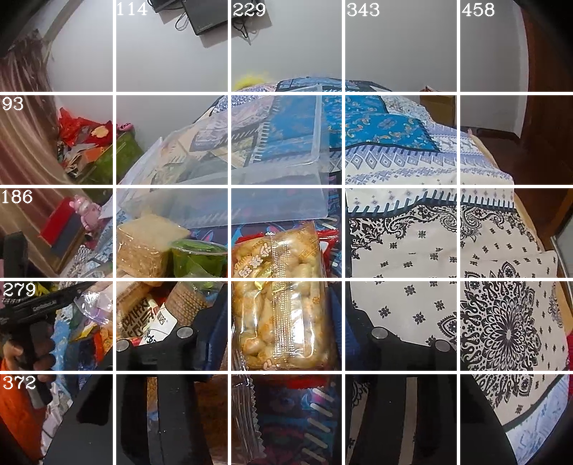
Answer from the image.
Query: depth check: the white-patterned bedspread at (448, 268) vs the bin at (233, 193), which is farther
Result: The bin
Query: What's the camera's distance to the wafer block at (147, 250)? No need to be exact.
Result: 16 cm
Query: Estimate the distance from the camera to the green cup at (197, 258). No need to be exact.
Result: 17 cm
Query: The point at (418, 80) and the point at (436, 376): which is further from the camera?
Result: The point at (418, 80)
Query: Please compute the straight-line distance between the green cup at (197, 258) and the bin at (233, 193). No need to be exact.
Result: 6 cm
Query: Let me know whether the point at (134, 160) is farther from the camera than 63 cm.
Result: Yes
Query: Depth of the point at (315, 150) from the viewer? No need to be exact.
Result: 15 cm
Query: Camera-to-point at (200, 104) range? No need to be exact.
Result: 119 cm
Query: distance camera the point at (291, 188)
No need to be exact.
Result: 17 cm
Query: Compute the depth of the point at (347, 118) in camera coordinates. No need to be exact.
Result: 29 cm
